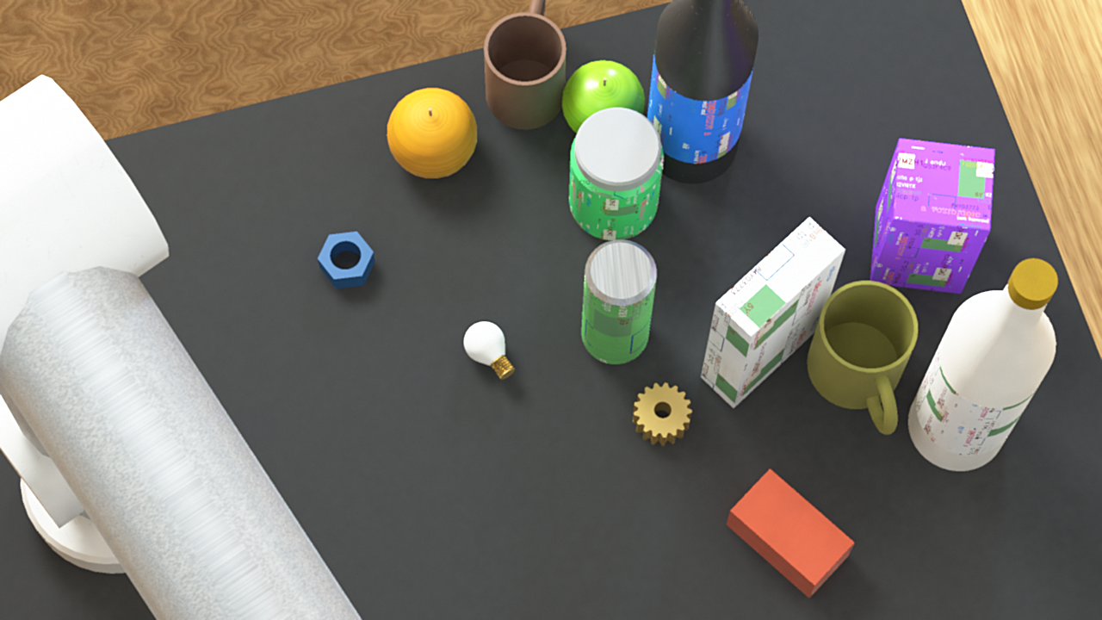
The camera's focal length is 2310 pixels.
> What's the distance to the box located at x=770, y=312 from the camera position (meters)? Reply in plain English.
1.67 metres or so.
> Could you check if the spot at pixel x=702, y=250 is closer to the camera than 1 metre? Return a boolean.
False
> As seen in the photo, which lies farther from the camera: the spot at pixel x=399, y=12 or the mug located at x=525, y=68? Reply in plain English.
I'd go with the spot at pixel x=399, y=12.
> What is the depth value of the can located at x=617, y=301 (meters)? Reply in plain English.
It's about 1.70 metres away.
